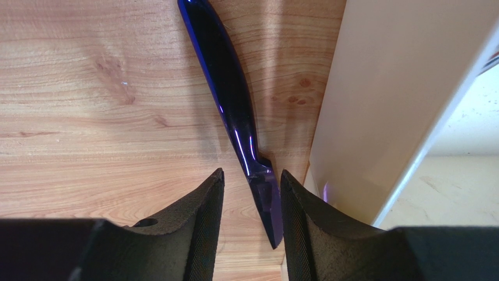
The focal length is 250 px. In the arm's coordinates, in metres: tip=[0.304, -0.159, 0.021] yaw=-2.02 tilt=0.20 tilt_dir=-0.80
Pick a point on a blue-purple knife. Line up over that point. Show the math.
Blue-purple knife: at (224, 74)
Going straight down, the gripper lands at: (250, 164)
Error right in the picture ≈ -0.013 m
Error up in the picture ≈ 0.058 m
Picture right, in the arm's axes = (cos(yaw), sin(yaw)) = (cos(-2.02), sin(-2.02)) = (-0.434, -0.901)
Picture up, in the arm's axes = (-sin(yaw), cos(yaw)) = (0.901, -0.434)
Move = error right × picture right + error up × picture up = -0.013 × (-0.434, -0.901) + 0.058 × (0.901, -0.434) = (0.058, -0.013) m
Goal = tip + move = (0.304, -0.159) + (0.058, -0.013) = (0.362, -0.172) m
Length of the move = √(0.058² + (-0.013)²) = 0.059 m
Lined up already (within 0.02 m)? 0.059 ≥ 0.02, so no
